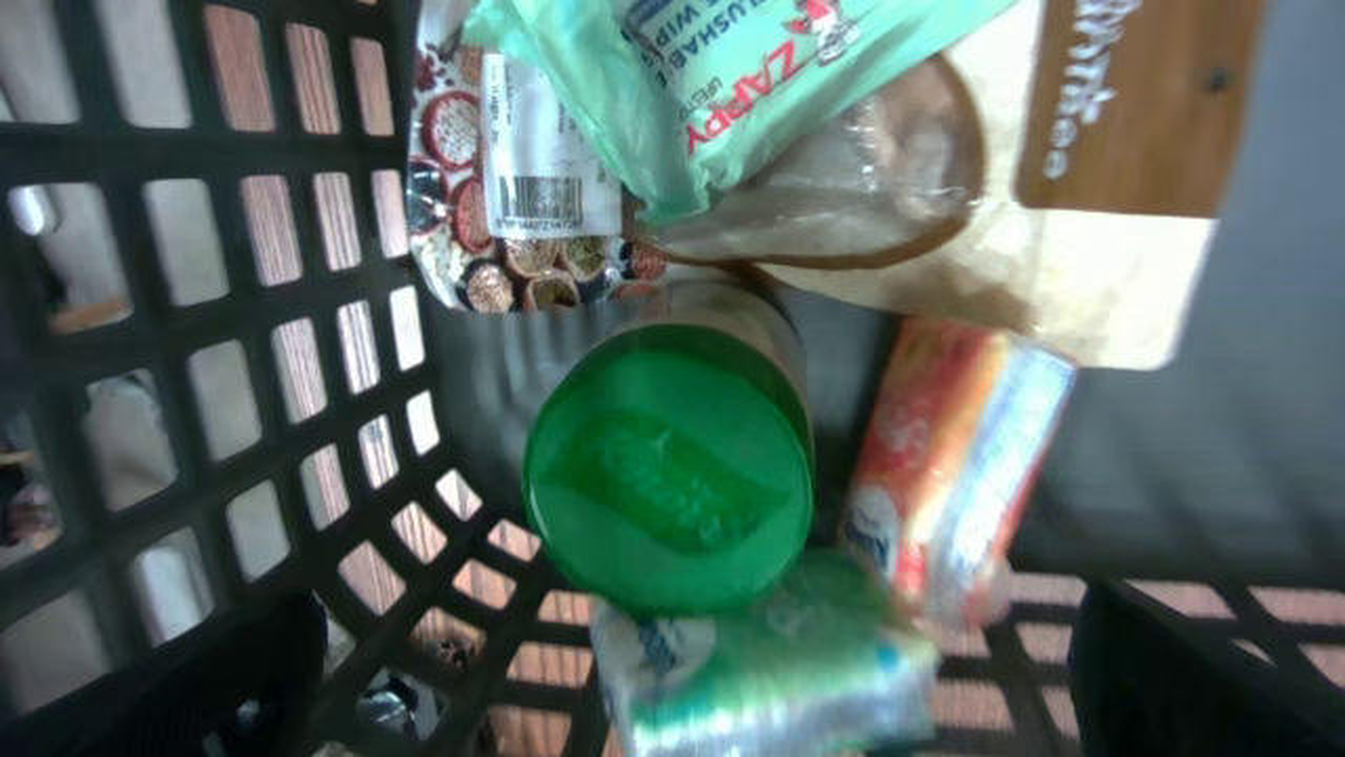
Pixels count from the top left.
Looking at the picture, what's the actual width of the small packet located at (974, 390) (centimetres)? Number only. 4.5
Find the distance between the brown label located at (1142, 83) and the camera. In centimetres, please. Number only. 17.1
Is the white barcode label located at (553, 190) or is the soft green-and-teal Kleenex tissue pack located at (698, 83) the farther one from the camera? white barcode label
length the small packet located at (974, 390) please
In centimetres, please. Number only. 7.0
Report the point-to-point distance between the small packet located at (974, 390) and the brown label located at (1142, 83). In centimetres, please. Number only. 9.0
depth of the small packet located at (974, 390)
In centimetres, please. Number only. 16.5
